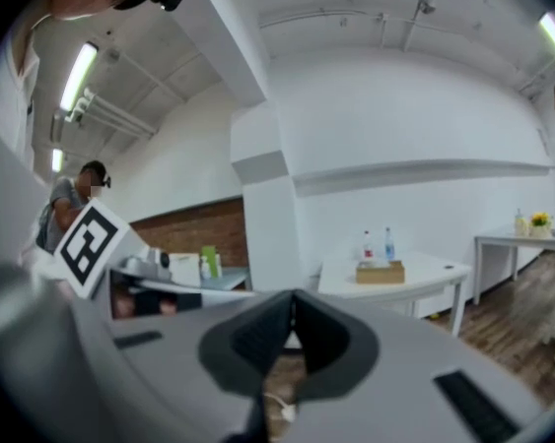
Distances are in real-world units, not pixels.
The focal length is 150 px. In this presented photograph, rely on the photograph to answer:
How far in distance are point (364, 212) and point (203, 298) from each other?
4.017ft

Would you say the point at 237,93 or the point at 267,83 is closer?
the point at 237,93

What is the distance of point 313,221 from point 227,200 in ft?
2.761

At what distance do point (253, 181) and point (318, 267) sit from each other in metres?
0.875

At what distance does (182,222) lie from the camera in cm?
165.5

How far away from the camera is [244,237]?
1386 mm

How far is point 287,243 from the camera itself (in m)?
1.057

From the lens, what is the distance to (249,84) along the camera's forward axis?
33.94 inches

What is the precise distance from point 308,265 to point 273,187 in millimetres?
688

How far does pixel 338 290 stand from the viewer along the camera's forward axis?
1.940 feet

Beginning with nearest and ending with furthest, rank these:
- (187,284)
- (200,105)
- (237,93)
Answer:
(187,284), (237,93), (200,105)

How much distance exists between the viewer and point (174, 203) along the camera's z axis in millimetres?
1533

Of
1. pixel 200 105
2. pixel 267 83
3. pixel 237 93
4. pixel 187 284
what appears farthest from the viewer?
pixel 200 105

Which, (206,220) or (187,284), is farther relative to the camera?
(206,220)

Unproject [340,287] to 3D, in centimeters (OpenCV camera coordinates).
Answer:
(28.7, 31.0, 61.6)

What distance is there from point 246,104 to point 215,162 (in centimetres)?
62.2

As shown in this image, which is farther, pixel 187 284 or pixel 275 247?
pixel 275 247

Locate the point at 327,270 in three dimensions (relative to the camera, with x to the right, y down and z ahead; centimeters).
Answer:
(32.4, 32.0, 90.9)

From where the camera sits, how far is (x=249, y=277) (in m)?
1.308

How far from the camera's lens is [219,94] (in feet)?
4.806

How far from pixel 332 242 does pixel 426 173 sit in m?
1.046

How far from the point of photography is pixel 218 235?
1.483 metres

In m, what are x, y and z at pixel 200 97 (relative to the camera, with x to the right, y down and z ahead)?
(-1.078, -1.664, 1.569)
